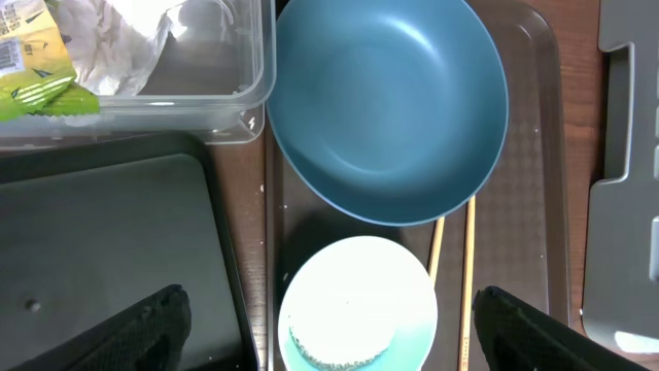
Laying a cloth over one half of the frame, left or right, which half leaves the part of the brown tray near [525, 156] uncovered?
Answer:
left
Which side of centre would the wrapper near [35, 76] appear on in a copy of this photo wrongly mirrored left-to-right once, right or left?
Answer:
right
